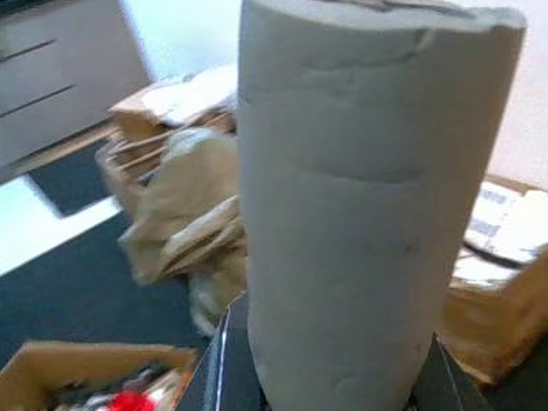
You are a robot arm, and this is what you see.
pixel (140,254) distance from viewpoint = 1185 millimetres
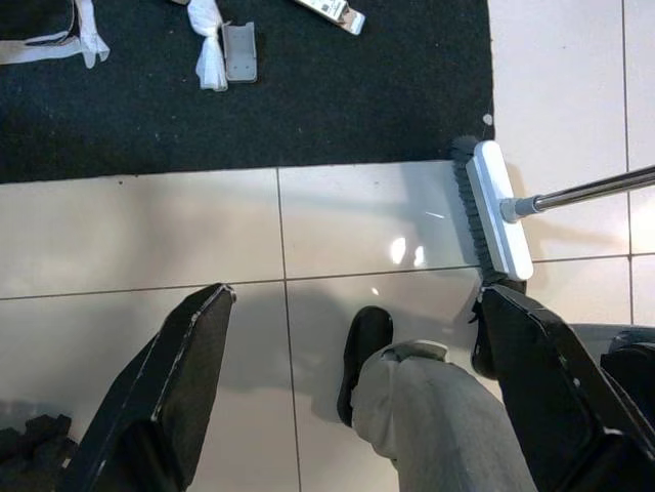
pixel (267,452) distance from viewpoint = 690 millimetres
